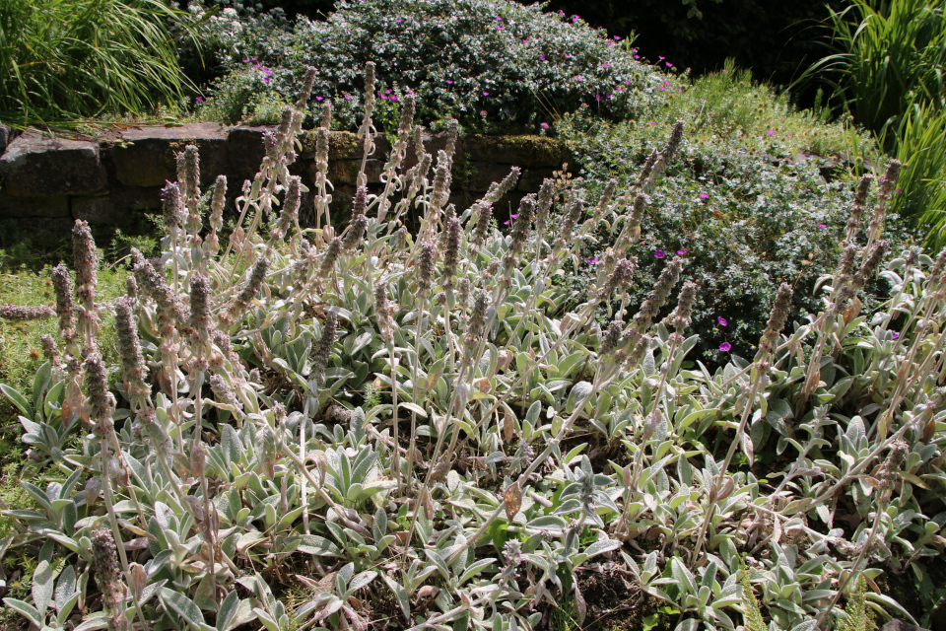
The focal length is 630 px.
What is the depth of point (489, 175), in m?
5.324
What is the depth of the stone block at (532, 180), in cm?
539.1
